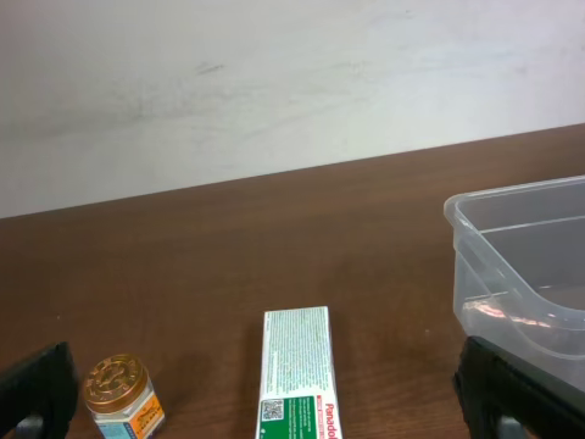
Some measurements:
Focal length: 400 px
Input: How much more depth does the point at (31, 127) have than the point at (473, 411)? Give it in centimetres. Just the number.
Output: 47
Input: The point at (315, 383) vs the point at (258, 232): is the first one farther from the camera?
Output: no
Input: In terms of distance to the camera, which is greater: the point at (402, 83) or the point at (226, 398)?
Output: point at (402, 83)
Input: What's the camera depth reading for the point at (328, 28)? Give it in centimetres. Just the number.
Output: 54
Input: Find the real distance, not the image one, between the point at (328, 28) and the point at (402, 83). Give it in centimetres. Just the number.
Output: 14
